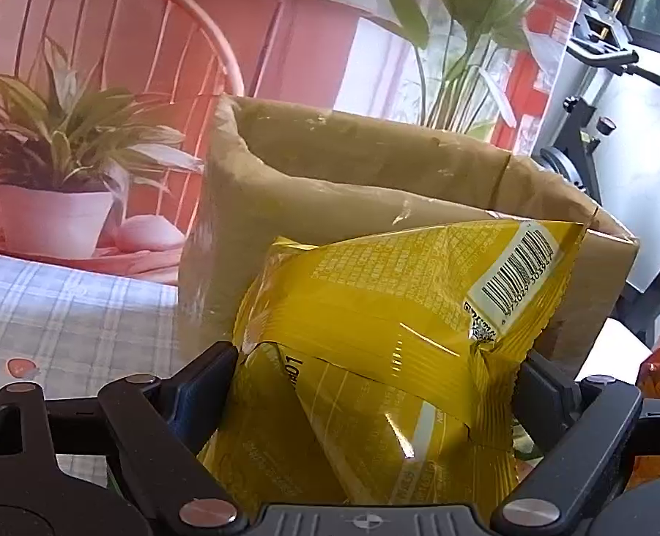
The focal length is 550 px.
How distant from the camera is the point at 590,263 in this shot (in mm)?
344

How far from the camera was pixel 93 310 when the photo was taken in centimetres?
48.9

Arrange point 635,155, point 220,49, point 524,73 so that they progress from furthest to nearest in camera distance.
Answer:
point 635,155, point 524,73, point 220,49

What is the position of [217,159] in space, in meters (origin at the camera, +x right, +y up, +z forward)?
(-0.063, 0.059, 0.296)

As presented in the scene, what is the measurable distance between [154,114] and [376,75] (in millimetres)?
285

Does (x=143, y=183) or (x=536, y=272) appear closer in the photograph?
(x=536, y=272)

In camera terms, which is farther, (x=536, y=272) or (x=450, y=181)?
(x=450, y=181)

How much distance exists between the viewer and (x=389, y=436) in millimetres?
104

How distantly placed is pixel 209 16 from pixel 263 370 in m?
0.520

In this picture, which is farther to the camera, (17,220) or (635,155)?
(635,155)

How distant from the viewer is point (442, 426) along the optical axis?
4.21 inches

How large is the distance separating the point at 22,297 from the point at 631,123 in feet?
5.388

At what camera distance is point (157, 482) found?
0.226 feet

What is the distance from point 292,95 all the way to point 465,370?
22.49 inches

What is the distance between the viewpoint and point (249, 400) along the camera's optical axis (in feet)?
0.385

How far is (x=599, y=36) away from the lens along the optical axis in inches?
50.15

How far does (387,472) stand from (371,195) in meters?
0.197

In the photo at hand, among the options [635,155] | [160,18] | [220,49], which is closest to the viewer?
[160,18]

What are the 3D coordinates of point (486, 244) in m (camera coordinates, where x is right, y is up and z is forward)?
(0.038, 0.005, 0.129)

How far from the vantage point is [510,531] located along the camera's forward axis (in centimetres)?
5.9

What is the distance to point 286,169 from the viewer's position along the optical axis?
47.6cm

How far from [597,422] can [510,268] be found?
53 millimetres

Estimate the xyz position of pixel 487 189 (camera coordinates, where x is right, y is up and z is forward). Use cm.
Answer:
(15.4, 7.6, 51.9)
